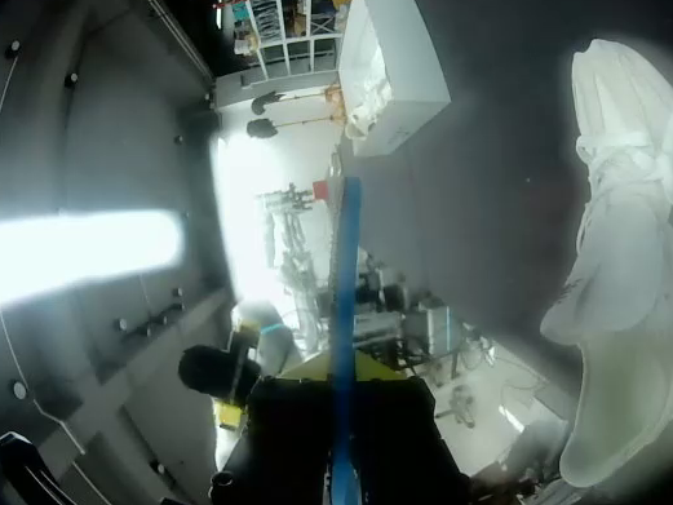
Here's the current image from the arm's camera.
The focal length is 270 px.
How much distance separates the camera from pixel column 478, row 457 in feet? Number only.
5.6
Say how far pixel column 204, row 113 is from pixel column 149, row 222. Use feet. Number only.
10.4
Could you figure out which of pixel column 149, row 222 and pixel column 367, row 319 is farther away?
pixel column 149, row 222
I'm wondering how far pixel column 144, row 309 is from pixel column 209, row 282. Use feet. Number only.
7.0
